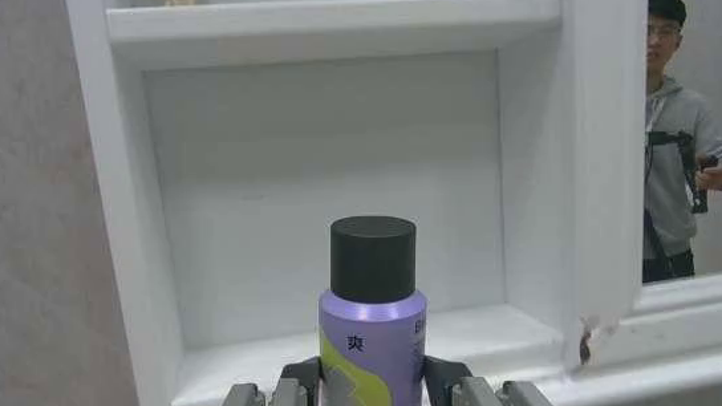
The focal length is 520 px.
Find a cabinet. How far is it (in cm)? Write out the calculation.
Pixel: (333, 23)
Endpoints: (105, 213), (642, 163)
Size in pixels = sqrt((642 - 105)^2 + (213 - 163)^2) = 539 px
True size ≈ 32.0 cm
Distance from the camera = focal length * true size / size in pixels = 520 * 32.0 / 539 = 30.9 cm
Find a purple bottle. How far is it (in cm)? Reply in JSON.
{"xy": [372, 329], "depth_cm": 19.6}
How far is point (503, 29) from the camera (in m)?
0.333
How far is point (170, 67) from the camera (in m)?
0.345
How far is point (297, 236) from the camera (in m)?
0.404
